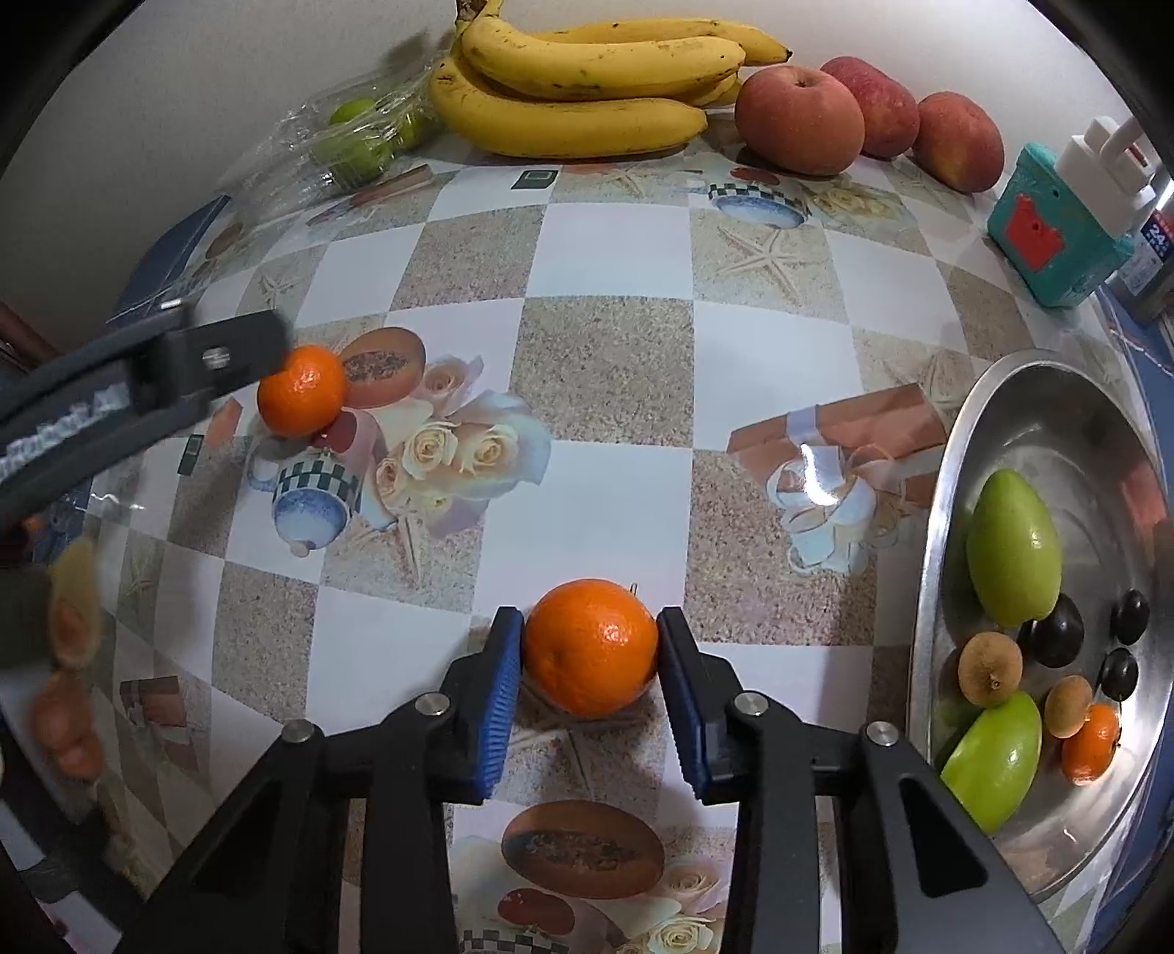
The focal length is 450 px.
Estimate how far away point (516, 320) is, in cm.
16.7
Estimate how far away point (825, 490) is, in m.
0.135
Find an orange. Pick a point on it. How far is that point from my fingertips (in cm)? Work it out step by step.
Where the fingertips would meet: at (588, 628), depth ≈ 12.9 cm
Orange: at (588, 641), depth ≈ 10.3 cm
Ahead = object depth − fingertip depth = 10.3 − 12.9 = -2.6 cm
Right of the fingertips ≈ 0.0 cm
Down from the fingertips ≈ -0.4 cm
Straight-line distance = √(ahead² + right² + down²) = √((-2.6)² + 0.0² + (-0.4)²) = 2.6 cm
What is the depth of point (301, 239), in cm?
21.2
